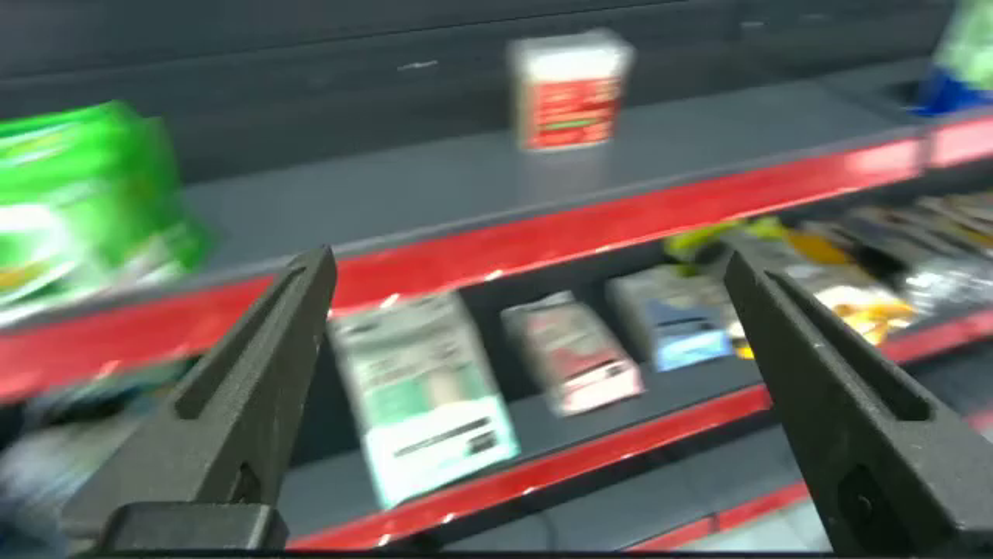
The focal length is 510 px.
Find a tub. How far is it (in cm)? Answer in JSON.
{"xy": [567, 89], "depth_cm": 42.9}
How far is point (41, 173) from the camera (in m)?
0.278
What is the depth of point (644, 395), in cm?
75.2
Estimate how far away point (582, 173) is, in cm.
42.9
